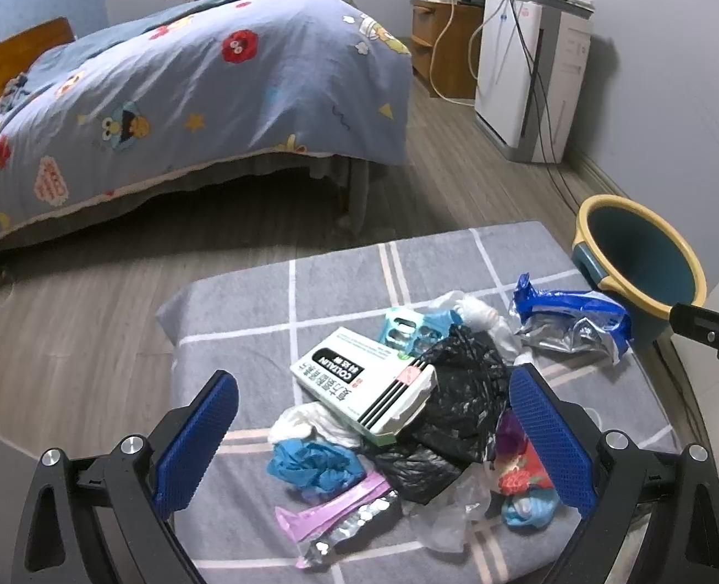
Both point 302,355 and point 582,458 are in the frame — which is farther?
point 302,355

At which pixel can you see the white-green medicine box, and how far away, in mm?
(365, 387), 265 mm

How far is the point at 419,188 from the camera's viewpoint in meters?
0.913

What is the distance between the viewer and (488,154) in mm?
1051

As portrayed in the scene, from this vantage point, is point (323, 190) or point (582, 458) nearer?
point (582, 458)

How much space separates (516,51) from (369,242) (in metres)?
0.788

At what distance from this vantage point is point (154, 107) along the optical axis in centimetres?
55.8

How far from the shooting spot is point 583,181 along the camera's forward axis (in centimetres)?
95.3

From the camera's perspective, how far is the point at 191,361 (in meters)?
0.338

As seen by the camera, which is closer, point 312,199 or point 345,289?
point 345,289

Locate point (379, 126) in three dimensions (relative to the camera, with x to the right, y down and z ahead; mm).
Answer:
(39, -335, 626)

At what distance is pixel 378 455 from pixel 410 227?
648 millimetres

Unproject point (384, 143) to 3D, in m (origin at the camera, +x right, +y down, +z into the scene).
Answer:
(0.051, -0.307, 0.655)

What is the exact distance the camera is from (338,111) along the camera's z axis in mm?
584

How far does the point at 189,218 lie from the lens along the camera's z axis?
34.43 inches

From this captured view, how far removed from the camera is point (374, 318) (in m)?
0.371

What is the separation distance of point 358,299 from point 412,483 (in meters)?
0.220

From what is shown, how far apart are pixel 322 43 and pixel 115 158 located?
55.3 centimetres
